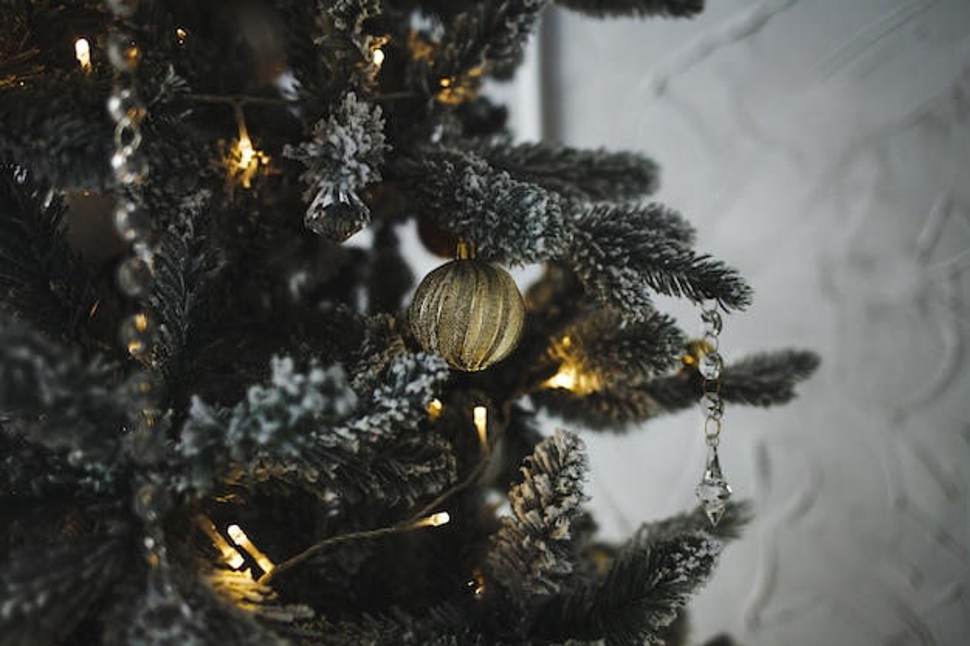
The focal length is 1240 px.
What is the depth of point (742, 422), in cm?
99.5
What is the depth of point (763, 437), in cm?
98.9
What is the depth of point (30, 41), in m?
0.61
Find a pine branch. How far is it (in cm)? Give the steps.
Location: (681, 391)
Endpoints: (541, 406), (817, 366)
Span in the image = √((817 − 541)² + (406 − 366)²) = 279 px
Actual span ≈ 17.1 cm
Depth = focal length × actual span ÷ span in the image = 1240 × 17.1 ÷ 279 = 76.0 cm
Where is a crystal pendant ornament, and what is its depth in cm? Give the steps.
Location: (713, 488)
Endpoints: (712, 446), (715, 524)
Span in the image = √((715 − 712)² + (524 − 446)²) = 78 px
Actual span ≈ 4.1 cm
Depth = focal length × actual span ÷ span in the image = 1240 × 4.1 ÷ 78 = 65.2 cm
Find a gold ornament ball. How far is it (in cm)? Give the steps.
Location: (467, 312)
Endpoints: (440, 267), (498, 361)
Span in the image = √((498 − 440)² + (361 − 267)²) = 110 px
Actual span ≈ 5.7 cm
Depth = focal length × actual span ÷ span in the image = 1240 × 5.7 ÷ 110 = 64.3 cm
